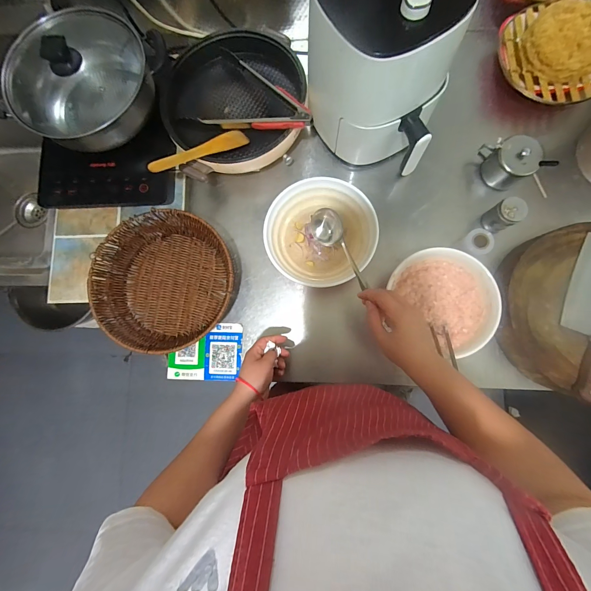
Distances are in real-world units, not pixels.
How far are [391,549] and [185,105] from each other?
2.500 feet

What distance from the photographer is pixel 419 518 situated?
0.198m

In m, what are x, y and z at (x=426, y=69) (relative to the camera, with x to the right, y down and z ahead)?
(0.219, -0.379, 0.496)

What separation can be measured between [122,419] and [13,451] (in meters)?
0.523

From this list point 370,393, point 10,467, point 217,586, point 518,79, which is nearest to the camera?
point 217,586

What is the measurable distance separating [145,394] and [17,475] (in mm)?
677

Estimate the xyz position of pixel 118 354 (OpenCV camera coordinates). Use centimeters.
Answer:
(-83.7, 28.0, 139.8)

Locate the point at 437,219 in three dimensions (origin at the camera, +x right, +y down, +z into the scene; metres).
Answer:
(0.302, -0.163, 0.631)

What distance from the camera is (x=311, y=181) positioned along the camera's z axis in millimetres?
551

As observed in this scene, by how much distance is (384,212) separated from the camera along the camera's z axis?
66.1 cm

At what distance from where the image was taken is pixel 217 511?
0.229 metres

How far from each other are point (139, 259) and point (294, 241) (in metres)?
0.350

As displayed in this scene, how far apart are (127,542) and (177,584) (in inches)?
4.82

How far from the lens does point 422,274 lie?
1.809 ft

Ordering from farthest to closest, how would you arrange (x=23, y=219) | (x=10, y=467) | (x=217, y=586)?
(x=10, y=467) → (x=23, y=219) → (x=217, y=586)

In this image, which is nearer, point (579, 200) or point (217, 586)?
point (217, 586)

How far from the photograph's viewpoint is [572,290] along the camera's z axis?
527 mm

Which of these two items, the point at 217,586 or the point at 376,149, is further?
the point at 376,149

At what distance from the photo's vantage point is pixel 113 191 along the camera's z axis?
2.054ft

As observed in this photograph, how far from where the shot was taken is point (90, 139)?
1.978 feet

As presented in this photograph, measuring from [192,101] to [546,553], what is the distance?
810mm

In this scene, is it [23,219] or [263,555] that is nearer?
[263,555]

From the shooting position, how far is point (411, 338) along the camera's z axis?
1.265 feet
